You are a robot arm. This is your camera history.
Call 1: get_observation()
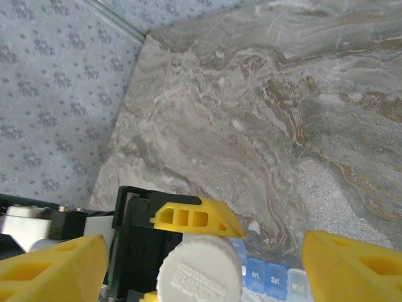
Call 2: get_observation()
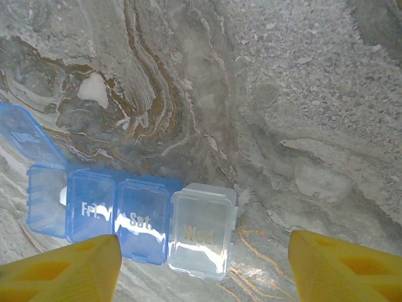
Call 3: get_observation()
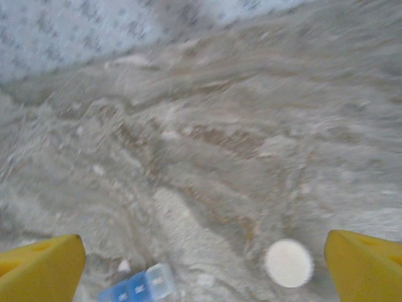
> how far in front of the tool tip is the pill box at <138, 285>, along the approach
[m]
0.152 m
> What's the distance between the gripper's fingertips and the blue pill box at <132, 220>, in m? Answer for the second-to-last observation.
0.043 m
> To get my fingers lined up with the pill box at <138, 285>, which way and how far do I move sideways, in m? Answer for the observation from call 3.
Left by 0.086 m
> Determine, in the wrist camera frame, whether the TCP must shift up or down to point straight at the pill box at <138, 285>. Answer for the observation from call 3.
Down
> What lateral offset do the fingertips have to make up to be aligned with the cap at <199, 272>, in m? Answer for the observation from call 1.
Left by 0.002 m
